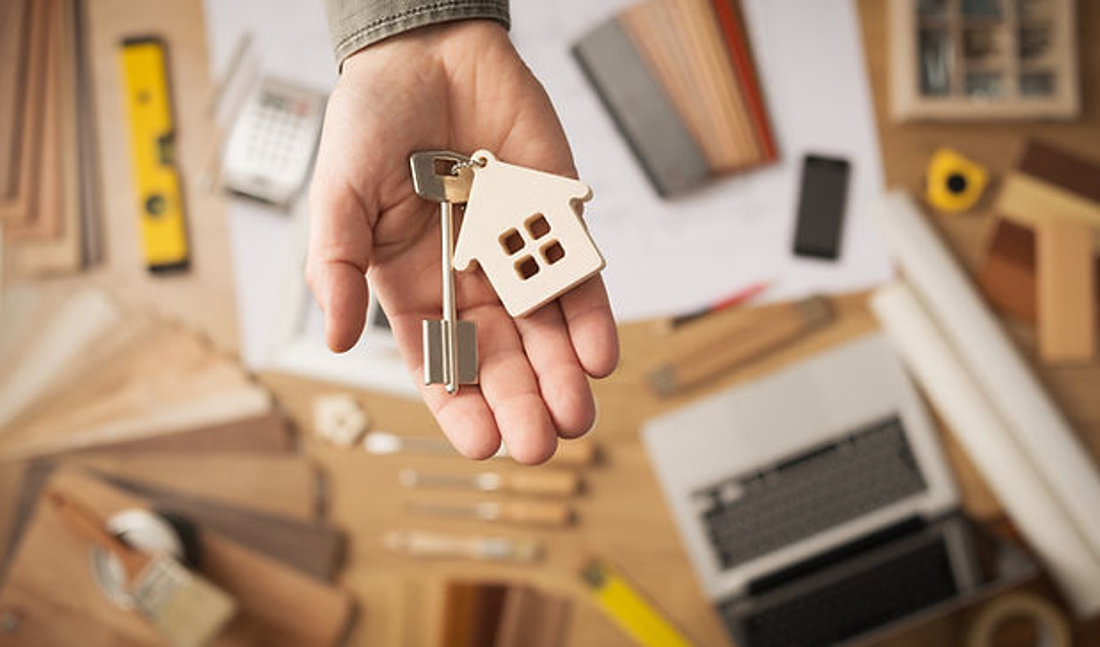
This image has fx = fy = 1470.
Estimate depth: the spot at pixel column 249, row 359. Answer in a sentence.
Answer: The distance from the camera to the spot at pixel column 249, row 359 comes out to 1.77 m.
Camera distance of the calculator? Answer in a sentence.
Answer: The distance from the camera to the calculator is 1.77 m.
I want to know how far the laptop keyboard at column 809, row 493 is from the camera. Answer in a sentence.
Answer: From where the picture was taken, the laptop keyboard at column 809, row 493 is about 1.73 m away.
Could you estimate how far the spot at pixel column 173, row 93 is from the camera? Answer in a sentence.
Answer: From the lens, the spot at pixel column 173, row 93 is about 1.80 m away.
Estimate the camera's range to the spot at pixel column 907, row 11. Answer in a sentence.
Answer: Measured from the camera, the spot at pixel column 907, row 11 is 1.73 m away.
